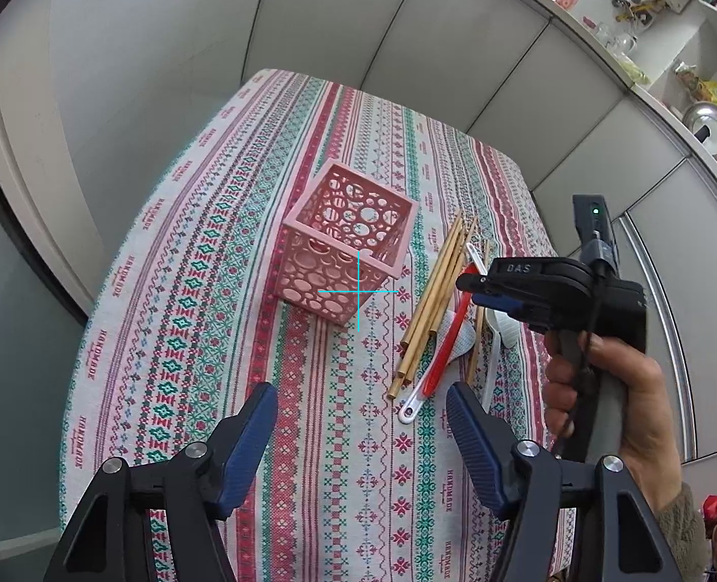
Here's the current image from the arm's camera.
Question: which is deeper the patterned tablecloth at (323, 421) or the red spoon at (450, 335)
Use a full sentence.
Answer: Of the patterned tablecloth at (323, 421) and the red spoon at (450, 335), the more remote from the camera is the red spoon.

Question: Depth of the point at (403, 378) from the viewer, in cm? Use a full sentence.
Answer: The camera is separated from the point at (403, 378) by 26.5 centimetres.

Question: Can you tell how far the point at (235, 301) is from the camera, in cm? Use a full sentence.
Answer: In this image, the depth of the point at (235, 301) is roughly 24.8 centimetres.

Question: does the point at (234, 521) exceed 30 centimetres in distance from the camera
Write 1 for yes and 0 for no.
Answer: 0

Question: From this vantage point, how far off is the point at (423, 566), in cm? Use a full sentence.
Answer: Along the camera's viewing axis, the point at (423, 566) is 18.6 centimetres out.

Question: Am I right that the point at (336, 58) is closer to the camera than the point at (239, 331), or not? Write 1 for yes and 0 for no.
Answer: 0

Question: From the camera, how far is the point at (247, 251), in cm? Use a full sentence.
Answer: The photo places the point at (247, 251) at a depth of 27.3 centimetres.

